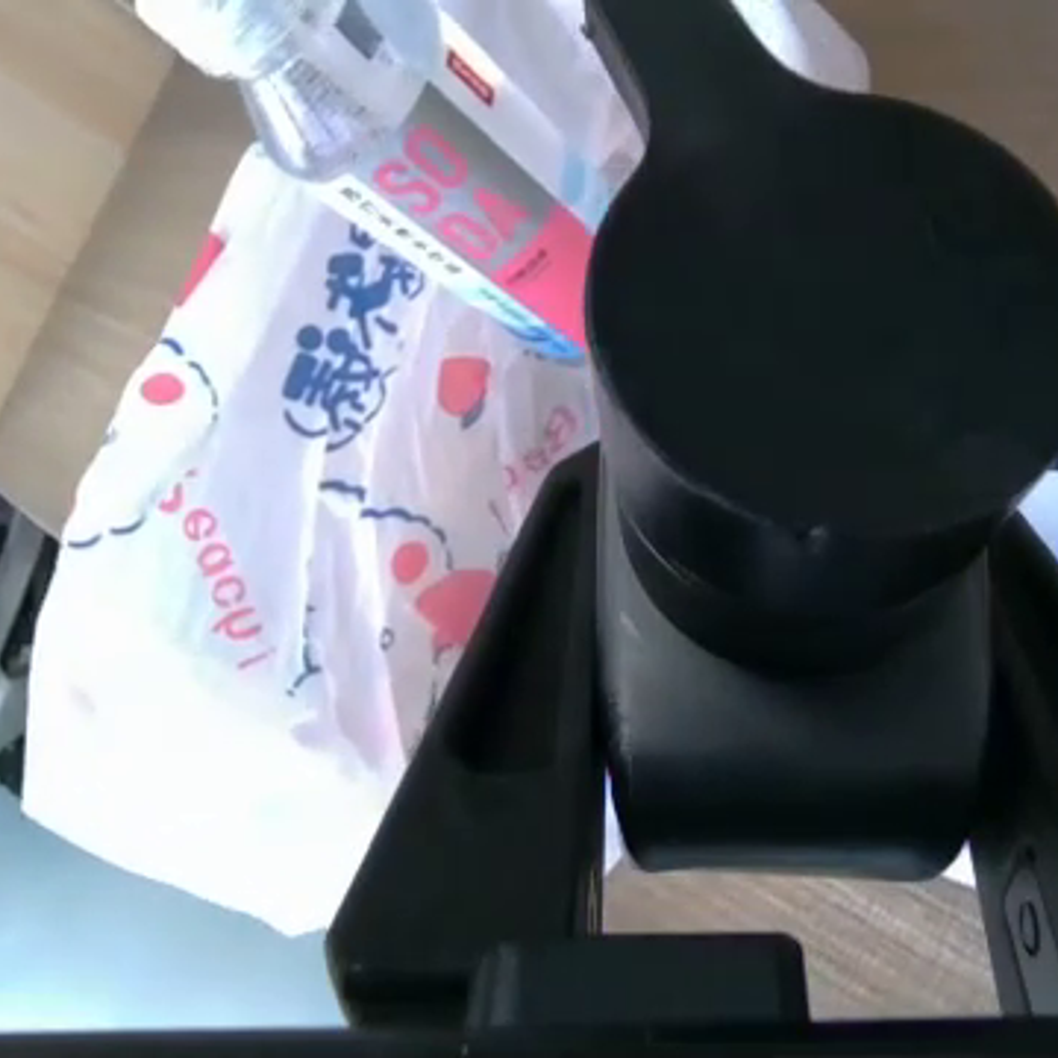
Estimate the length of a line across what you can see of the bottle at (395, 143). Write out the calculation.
Actual span ≈ 5.4 cm
Endpoints: (335, 204), (484, 54)
Span in pixels = √((484 - 335)² + (204 - 54)²) = 211 px
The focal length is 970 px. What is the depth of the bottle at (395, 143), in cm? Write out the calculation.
Depth = focal length · actual span / span in pixels = 970 · 5.4 / 211 = 24.8 cm
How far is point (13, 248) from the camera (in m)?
0.648
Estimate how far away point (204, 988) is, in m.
1.441
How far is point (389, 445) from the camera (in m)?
0.385
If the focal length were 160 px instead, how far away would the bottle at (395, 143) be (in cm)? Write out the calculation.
Depth = focal length · actual span / span in pixels = 160 · 5.4 / 211 = 4.1 cm
